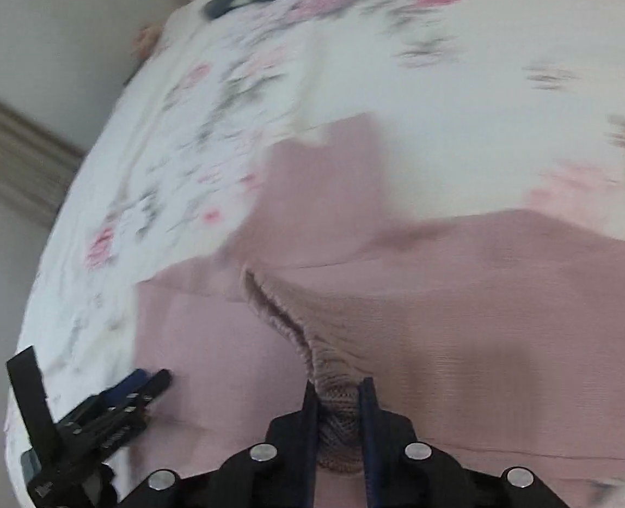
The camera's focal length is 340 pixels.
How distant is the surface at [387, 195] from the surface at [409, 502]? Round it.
25 cm.
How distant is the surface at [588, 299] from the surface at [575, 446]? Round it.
9 cm.
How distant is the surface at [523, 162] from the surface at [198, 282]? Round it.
34 cm.
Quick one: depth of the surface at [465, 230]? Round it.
23 cm.
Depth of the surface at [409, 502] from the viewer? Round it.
5 cm.
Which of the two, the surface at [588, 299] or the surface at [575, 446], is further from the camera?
The surface at [588, 299].
